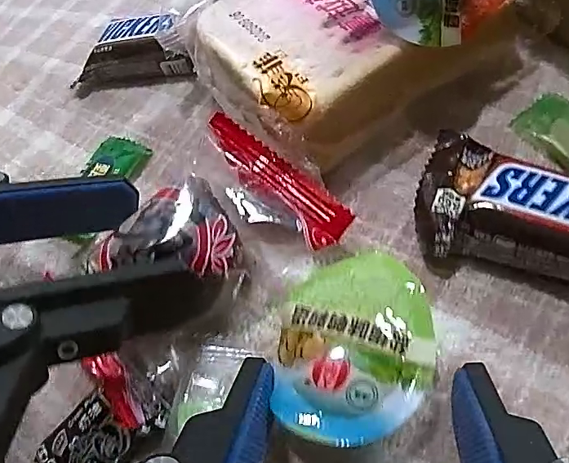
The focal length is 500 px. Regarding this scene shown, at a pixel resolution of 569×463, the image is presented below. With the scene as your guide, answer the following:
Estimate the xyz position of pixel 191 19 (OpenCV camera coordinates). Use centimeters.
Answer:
(-3.7, -8.0, 17.8)

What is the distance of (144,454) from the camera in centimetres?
12.8

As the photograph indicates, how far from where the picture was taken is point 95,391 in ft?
0.436

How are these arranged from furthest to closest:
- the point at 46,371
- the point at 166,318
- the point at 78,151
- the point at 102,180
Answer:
the point at 78,151, the point at 102,180, the point at 166,318, the point at 46,371

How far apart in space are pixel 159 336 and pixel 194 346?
0.036 ft

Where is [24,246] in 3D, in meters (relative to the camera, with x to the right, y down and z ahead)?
(-0.104, 0.005, 0.182)

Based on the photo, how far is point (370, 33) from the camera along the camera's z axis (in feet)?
0.488

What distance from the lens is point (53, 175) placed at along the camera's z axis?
19.8 centimetres

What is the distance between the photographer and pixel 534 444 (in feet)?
0.254

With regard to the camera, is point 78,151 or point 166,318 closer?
point 166,318

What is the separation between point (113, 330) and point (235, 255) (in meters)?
0.044

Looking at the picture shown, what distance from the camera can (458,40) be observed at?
14.1 cm

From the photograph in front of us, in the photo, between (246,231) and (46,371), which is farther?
(246,231)

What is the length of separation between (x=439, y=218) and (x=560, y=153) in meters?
0.050

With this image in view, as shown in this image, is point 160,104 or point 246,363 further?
point 160,104

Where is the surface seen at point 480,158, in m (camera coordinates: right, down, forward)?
(0.057, -0.022, 0.138)

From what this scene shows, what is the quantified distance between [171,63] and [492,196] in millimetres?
146

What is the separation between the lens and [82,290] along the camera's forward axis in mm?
107

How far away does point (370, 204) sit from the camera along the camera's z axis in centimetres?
15.4

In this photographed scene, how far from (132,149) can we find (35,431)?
110 millimetres

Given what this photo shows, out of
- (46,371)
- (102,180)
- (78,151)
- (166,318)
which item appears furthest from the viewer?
(78,151)

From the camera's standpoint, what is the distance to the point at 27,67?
10.15 inches
